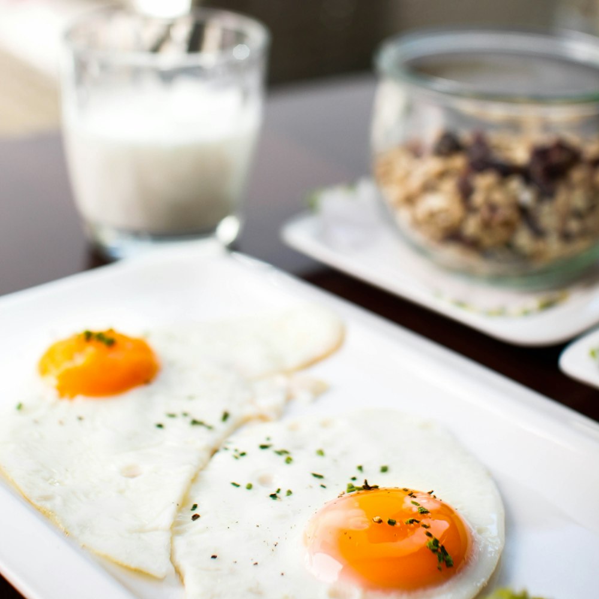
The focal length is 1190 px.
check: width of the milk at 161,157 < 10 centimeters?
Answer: Yes.
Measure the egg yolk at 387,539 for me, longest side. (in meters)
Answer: ~0.045 meters.
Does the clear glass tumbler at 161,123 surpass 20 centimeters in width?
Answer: No.
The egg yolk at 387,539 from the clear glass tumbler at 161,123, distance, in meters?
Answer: ~0.196 meters.
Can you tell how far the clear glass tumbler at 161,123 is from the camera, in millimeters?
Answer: ~448 millimeters.
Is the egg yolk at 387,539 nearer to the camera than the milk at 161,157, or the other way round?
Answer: The egg yolk.
